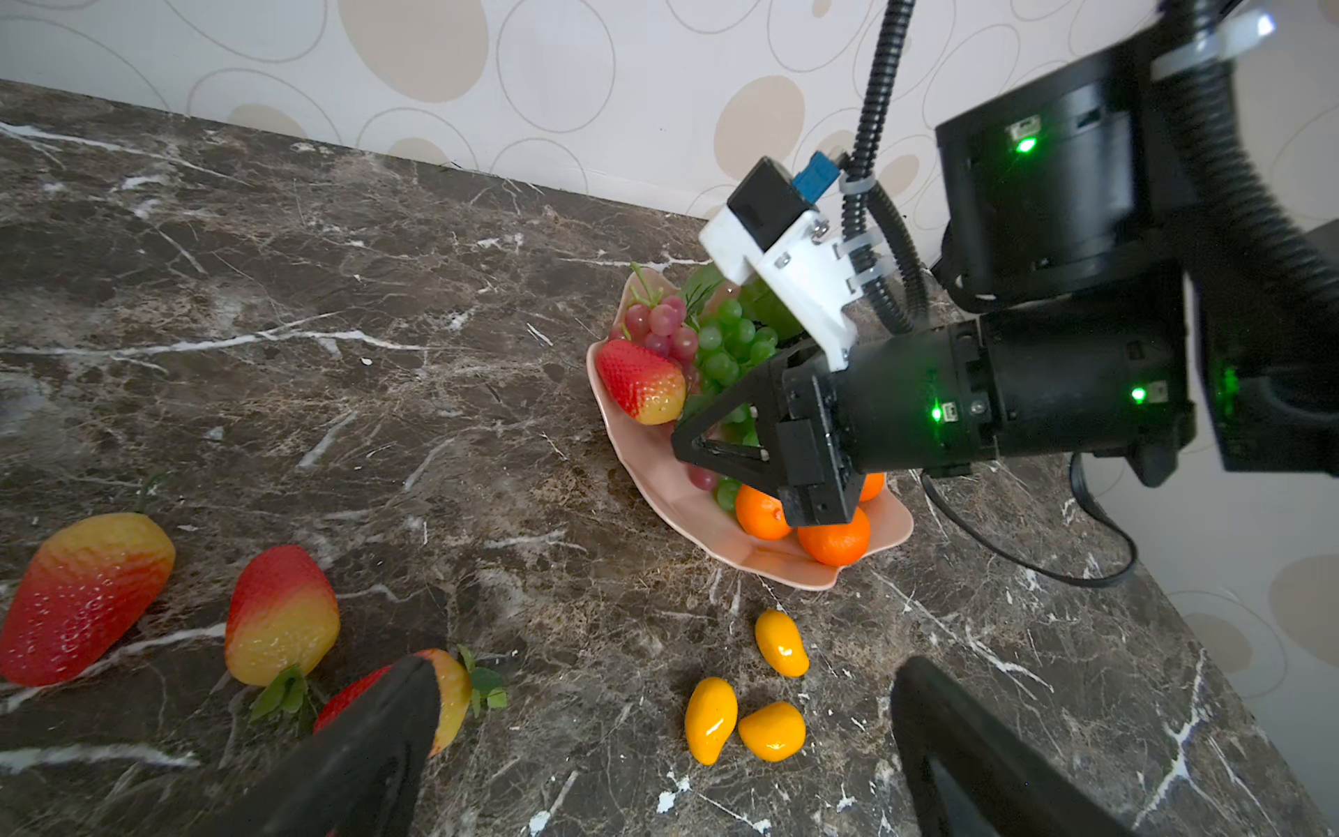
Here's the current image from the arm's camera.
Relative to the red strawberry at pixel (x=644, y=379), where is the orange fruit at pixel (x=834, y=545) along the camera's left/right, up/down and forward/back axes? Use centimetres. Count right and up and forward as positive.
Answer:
11.4, -9.2, 1.9
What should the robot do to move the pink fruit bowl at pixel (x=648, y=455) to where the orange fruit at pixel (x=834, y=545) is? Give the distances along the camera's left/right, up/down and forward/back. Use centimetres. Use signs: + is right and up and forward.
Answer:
11.3, -4.9, -2.5
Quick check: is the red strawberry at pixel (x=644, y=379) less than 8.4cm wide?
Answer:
Yes.
